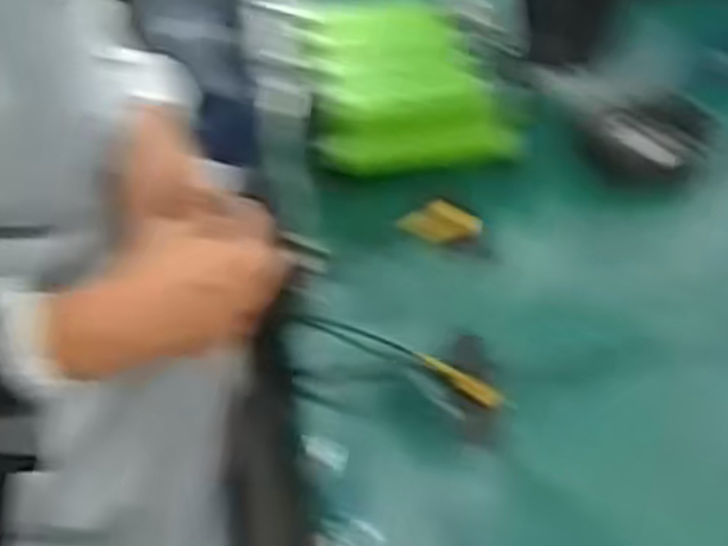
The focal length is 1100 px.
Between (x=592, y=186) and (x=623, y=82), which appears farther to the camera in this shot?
(x=623, y=82)

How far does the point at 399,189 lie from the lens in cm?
76.5

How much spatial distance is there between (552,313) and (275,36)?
386 millimetres

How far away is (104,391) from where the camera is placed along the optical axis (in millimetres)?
787

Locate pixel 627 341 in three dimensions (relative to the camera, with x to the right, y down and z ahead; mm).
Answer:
(163, 42, 678)

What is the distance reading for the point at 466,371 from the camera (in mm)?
644

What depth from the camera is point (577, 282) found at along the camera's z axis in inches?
28.14

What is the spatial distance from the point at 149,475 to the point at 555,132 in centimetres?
39.3

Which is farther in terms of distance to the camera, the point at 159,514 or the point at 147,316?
the point at 159,514

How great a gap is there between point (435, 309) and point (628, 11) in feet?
0.997

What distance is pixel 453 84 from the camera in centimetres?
77.3

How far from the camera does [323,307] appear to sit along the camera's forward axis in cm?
69.4

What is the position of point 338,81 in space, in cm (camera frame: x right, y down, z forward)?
(-1.8, -13.3, 76.8)

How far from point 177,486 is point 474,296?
28.3 cm

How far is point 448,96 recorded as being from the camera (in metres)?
0.770

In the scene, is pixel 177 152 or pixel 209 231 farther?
pixel 177 152

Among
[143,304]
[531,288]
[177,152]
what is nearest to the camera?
[143,304]

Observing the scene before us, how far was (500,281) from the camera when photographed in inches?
28.23

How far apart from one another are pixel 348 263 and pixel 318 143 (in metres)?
0.096

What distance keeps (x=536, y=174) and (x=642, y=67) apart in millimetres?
149

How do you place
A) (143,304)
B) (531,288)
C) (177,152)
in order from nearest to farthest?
(143,304) → (531,288) → (177,152)

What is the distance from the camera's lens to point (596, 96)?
34.01 inches

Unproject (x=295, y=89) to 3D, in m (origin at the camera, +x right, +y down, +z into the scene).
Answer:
(-0.047, -0.126, 0.764)
